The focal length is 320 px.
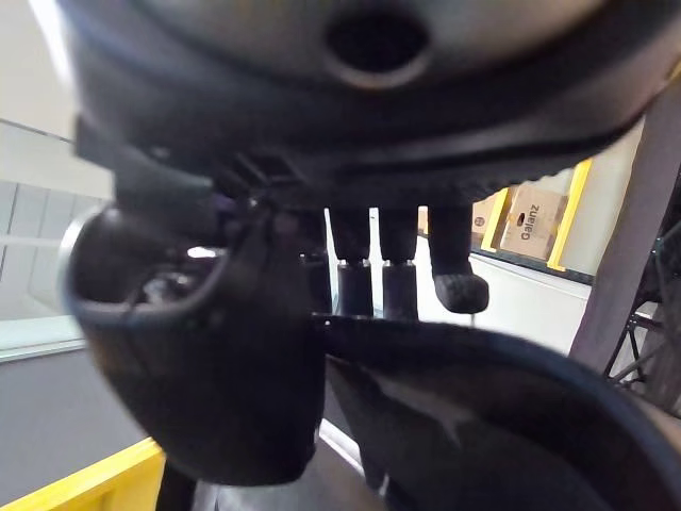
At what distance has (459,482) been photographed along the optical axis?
0.227ft

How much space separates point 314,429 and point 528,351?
0.167ft

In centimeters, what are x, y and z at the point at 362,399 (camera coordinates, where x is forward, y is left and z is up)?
(7.6, -0.4, -3.3)

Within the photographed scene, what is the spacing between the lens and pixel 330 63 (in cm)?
4.4

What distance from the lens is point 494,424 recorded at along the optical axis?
0.062 m

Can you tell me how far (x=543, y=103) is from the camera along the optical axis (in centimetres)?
4.9

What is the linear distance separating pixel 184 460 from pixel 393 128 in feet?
0.237

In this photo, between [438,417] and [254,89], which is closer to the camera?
[254,89]

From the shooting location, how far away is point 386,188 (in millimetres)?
66

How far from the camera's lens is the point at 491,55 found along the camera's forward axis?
0.144ft

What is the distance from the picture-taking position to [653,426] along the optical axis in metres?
0.052

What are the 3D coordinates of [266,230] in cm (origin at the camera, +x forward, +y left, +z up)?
(6.1, 1.5, 0.6)

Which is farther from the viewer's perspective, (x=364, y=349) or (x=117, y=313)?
(x=364, y=349)

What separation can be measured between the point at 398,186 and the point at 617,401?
2.12 inches

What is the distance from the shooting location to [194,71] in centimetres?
4.3

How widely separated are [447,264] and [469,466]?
0.249 feet

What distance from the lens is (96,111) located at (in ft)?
0.156

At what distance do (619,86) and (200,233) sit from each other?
71mm

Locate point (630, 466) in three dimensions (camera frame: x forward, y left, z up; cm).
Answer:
(5.4, -4.8, -3.5)

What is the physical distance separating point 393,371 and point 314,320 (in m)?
0.021

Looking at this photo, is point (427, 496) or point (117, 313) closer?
point (117, 313)
